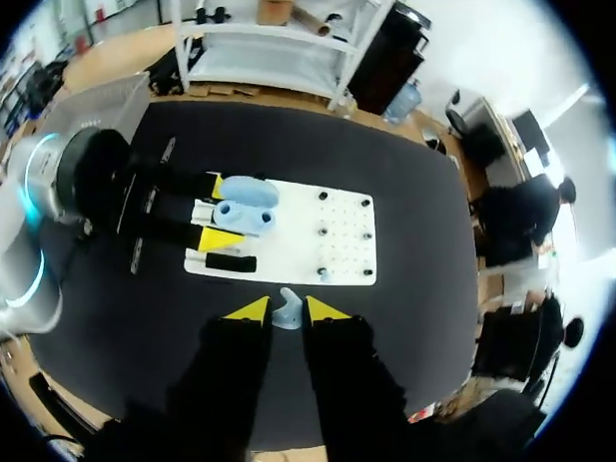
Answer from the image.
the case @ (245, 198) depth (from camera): 6.3 inches
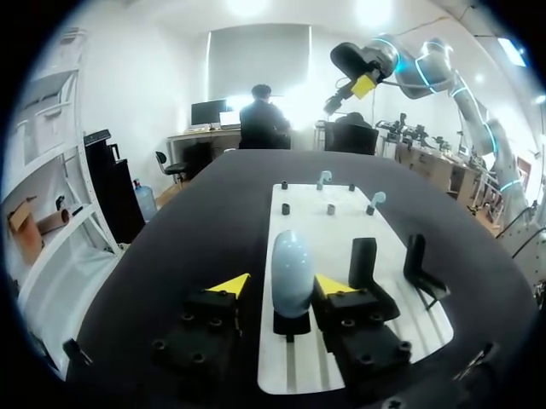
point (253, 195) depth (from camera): 11.6 inches
